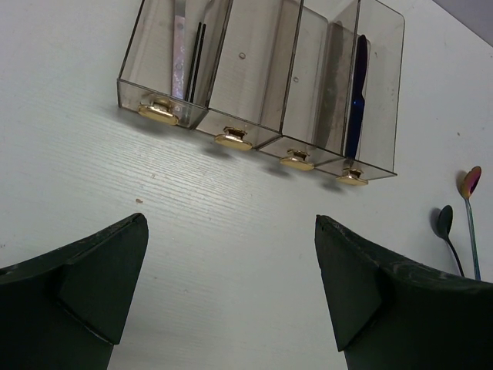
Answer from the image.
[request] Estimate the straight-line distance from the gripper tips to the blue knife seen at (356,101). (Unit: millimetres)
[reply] 356 millimetres.
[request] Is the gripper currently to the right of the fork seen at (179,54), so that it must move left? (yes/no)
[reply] Yes.
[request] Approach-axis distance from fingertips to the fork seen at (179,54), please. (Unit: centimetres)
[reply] 23.8 centimetres.
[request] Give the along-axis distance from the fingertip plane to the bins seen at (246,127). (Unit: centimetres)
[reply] 15.5 centimetres.
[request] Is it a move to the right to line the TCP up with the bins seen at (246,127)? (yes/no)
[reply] Yes.
